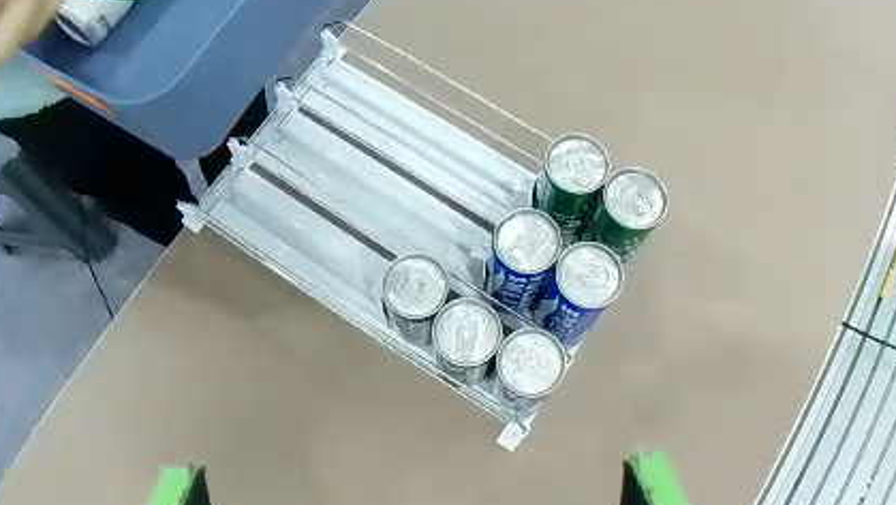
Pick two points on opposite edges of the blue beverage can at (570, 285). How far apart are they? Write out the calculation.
Real size: about 4.6 cm
Edges: (554, 271), (602, 311)
Apparent size = sqrt((602 - 554)^2 + (311 - 271)^2) = 62 px
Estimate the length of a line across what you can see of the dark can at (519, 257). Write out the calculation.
Real size: about 4.6 cm
Edges: (493, 246), (550, 271)
Apparent size = sqrt((550 - 493)^2 + (271 - 246)^2) = 62 px
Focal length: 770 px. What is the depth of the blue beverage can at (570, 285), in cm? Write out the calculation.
Distance = focal length * real size / apparent size = 770 * 4.6 / 62 = 57.1 cm
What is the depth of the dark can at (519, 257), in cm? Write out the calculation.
Distance = focal length * real size / apparent size = 770 * 4.6 / 62 = 57.1 cm
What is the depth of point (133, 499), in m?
0.645
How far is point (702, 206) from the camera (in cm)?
72.7
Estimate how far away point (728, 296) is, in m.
0.696
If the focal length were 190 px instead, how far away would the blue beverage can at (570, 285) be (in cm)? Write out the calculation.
Distance = focal length * real size / apparent size = 190 * 4.6 / 62 = 14.1 cm
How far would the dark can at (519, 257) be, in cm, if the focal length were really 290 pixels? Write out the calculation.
Distance = focal length * real size / apparent size = 290 * 4.6 / 62 = 21.5 cm
